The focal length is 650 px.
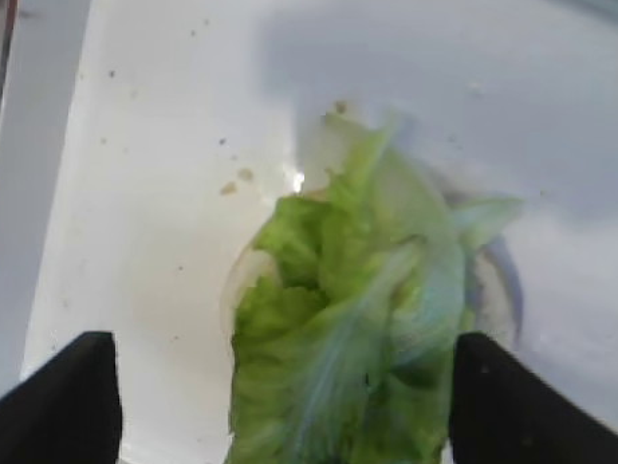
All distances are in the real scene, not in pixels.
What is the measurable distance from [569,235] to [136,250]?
0.449 ft

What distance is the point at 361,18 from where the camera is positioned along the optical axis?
182mm

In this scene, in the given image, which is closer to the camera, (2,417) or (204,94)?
(2,417)

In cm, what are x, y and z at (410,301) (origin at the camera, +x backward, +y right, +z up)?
(-17.4, 2.7, -1.8)

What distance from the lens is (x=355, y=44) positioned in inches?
7.25

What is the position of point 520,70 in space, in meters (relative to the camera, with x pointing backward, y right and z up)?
(-0.178, 0.057, 0.044)

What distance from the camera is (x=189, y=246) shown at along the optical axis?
217 millimetres

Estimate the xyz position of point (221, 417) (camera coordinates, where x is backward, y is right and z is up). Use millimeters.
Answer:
(-238, -31, -67)

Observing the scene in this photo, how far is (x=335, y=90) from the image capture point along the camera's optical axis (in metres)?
0.19

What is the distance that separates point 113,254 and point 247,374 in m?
0.07

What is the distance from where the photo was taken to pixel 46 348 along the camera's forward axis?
0.24m

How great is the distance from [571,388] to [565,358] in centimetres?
1.0

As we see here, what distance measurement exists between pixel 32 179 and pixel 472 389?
16.6cm

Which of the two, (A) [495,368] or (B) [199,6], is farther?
(B) [199,6]

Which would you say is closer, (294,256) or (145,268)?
(294,256)

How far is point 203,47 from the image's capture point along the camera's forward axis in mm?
193

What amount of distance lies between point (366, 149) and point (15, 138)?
110 millimetres

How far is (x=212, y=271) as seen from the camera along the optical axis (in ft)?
0.72

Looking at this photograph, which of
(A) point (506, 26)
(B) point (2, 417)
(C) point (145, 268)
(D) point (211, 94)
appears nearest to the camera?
(B) point (2, 417)

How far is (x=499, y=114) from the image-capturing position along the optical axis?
0.18 m

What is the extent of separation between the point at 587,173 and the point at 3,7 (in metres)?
0.18

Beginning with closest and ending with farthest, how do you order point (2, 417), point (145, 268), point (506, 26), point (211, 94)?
point (2, 417)
point (506, 26)
point (211, 94)
point (145, 268)

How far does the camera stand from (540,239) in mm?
193
